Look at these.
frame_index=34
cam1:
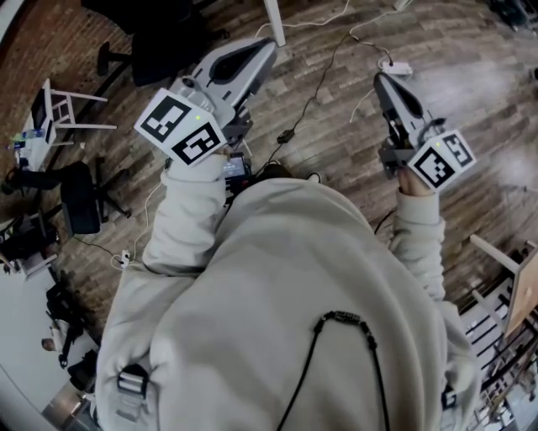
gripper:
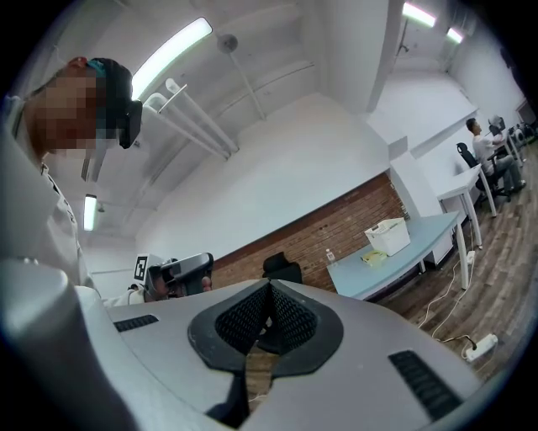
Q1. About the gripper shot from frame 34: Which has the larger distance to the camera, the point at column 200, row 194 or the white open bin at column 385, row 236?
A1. the point at column 200, row 194

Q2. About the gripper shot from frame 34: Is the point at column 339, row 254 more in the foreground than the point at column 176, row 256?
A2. yes

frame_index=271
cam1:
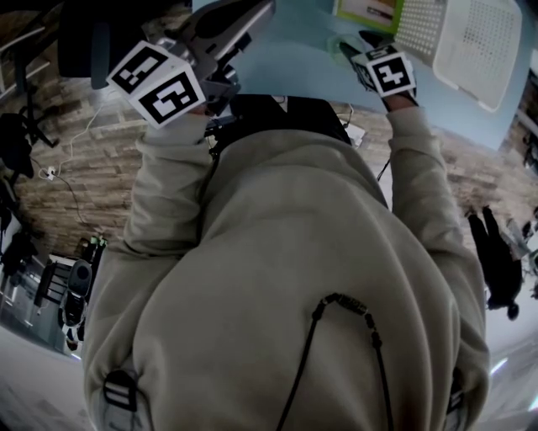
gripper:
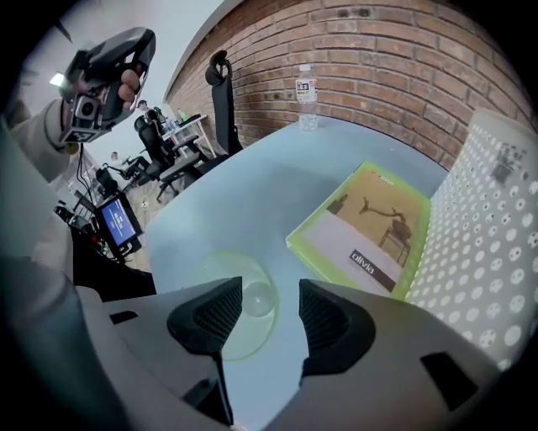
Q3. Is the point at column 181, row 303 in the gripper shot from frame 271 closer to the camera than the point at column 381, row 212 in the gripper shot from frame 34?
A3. yes

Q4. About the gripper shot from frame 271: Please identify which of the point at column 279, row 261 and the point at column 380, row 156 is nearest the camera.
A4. the point at column 279, row 261

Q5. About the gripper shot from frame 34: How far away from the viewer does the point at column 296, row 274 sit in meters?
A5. approx. 1.24 metres

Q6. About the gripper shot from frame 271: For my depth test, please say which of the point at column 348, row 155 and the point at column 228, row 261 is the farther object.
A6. the point at column 348, row 155

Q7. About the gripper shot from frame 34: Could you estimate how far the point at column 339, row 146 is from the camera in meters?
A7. approx. 1.38 metres

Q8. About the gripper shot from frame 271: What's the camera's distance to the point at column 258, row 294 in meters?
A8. approx. 0.16 metres

